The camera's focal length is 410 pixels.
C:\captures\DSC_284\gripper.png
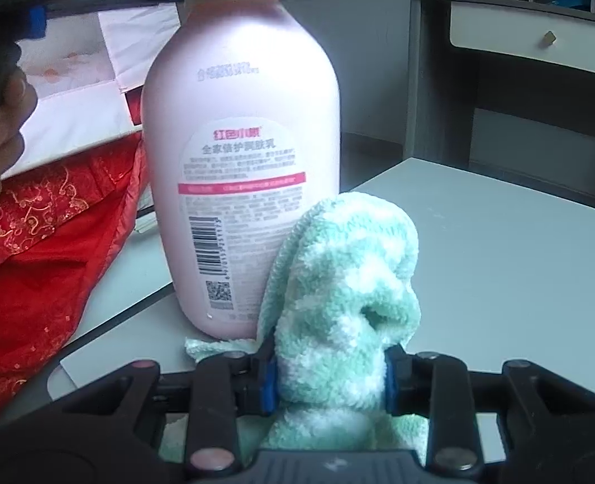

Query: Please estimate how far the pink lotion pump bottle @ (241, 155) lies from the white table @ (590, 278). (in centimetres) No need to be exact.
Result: 26
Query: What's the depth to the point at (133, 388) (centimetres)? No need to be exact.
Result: 8
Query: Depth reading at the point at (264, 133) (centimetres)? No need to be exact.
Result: 15
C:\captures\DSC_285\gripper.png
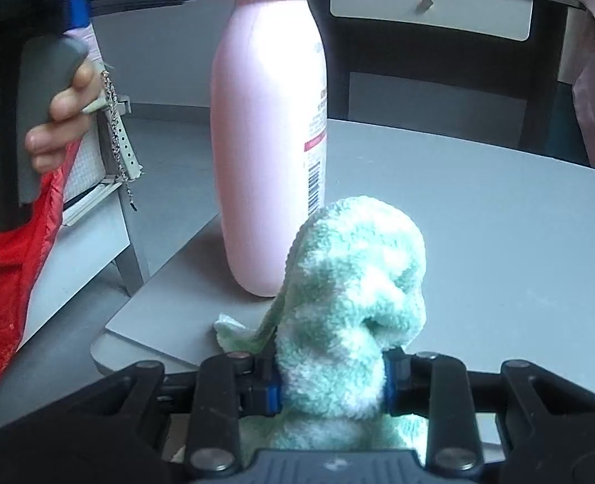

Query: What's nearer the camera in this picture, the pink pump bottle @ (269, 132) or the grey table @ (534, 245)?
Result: pink pump bottle
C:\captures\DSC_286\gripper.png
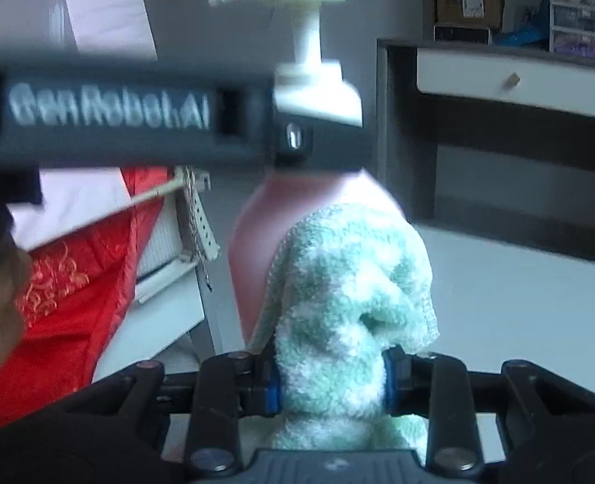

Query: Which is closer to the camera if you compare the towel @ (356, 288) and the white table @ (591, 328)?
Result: towel
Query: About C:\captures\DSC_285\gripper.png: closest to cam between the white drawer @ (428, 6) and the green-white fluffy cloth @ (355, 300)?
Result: green-white fluffy cloth
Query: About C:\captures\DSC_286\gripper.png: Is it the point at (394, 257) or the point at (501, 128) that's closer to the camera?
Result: point at (394, 257)
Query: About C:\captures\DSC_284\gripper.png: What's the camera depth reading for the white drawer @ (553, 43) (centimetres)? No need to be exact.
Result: 80
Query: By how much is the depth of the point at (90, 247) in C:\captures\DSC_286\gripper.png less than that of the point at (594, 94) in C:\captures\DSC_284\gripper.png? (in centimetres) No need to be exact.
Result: 57
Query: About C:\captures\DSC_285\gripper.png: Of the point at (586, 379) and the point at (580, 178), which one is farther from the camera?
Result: point at (580, 178)
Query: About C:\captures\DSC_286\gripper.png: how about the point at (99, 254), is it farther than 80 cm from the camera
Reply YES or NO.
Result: NO
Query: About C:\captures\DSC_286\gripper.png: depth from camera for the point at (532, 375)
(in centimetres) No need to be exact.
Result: 8
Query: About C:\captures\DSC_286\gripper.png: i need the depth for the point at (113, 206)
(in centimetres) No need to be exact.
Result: 58
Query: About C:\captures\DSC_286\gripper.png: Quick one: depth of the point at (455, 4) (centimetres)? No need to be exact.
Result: 127
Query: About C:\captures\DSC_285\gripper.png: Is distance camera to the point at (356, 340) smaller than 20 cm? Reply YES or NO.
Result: YES
